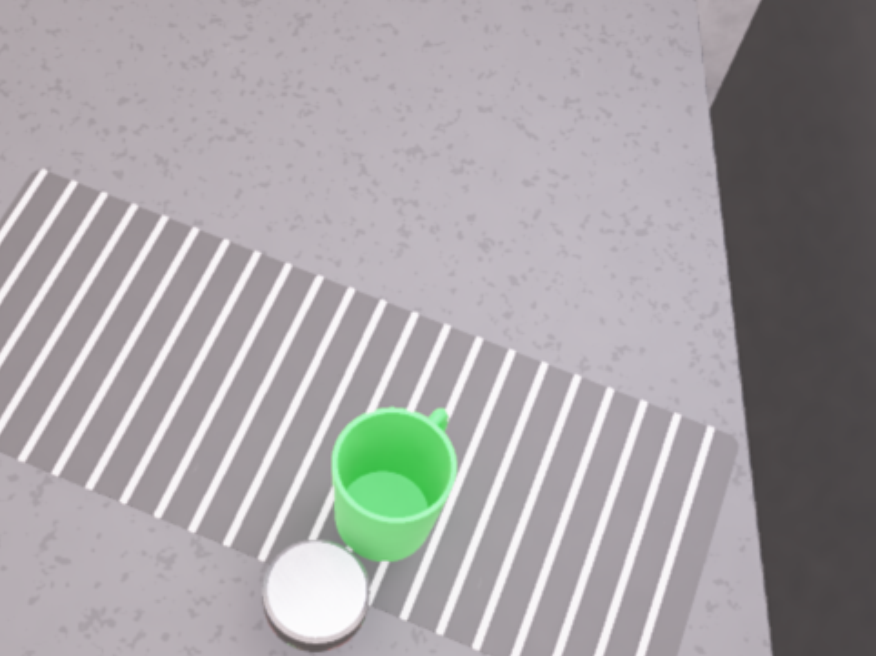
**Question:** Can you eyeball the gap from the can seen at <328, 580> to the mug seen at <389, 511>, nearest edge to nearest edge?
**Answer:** 0.9 centimetres

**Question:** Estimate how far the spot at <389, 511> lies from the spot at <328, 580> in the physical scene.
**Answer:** 9.2 centimetres

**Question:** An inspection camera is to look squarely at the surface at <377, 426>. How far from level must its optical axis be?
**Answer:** 3 deg

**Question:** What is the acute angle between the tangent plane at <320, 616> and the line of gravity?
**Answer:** 90 deg

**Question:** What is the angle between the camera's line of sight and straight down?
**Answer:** 30 deg

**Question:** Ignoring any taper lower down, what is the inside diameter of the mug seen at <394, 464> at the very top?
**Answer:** 8.8 centimetres

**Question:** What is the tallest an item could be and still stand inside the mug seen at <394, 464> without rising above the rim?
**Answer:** 10.2 centimetres

